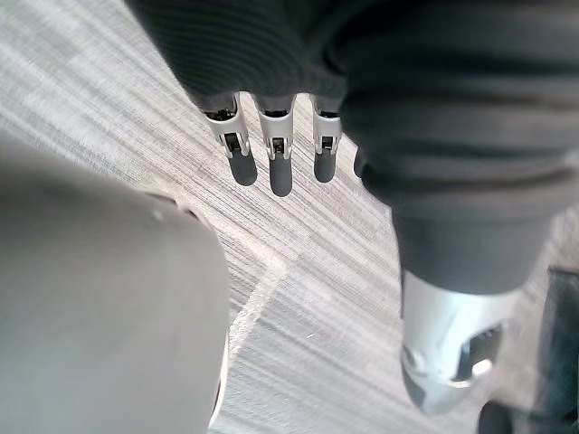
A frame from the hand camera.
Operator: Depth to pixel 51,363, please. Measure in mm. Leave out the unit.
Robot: 120
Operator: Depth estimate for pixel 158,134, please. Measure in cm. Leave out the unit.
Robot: 49.8
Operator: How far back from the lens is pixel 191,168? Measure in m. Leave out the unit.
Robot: 0.518
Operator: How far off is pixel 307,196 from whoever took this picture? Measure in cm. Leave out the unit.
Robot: 62.1
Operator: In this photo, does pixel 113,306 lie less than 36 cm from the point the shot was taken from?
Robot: yes
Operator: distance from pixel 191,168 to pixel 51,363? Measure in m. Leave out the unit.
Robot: 0.442
